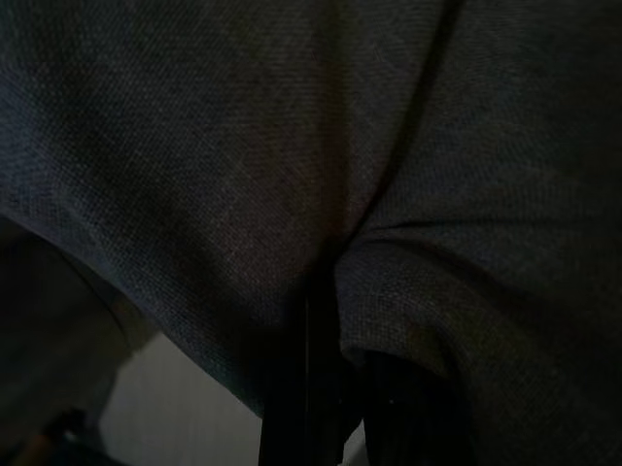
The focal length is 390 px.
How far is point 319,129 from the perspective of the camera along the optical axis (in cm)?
6.8

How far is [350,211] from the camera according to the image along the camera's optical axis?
79mm

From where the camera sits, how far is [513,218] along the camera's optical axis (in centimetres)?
6.8

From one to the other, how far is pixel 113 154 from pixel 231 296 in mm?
32

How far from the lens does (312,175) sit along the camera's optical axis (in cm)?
7.2

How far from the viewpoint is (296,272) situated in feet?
0.259

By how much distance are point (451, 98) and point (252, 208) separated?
0.041 metres

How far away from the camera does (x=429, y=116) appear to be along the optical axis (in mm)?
73

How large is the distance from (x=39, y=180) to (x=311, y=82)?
47mm

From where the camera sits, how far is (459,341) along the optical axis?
0.062m

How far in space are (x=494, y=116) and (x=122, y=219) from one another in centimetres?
6.5

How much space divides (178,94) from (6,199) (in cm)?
3.7

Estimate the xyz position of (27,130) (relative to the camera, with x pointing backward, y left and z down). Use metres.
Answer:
(-0.060, 0.044, -0.015)

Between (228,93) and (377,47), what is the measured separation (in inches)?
1.04

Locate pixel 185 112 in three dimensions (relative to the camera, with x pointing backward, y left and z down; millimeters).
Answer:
(-63, 20, -19)

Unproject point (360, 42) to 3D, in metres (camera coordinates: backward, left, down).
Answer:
(-0.066, -0.008, -0.031)

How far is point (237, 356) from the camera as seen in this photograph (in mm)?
79

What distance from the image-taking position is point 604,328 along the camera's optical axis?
6.6 cm
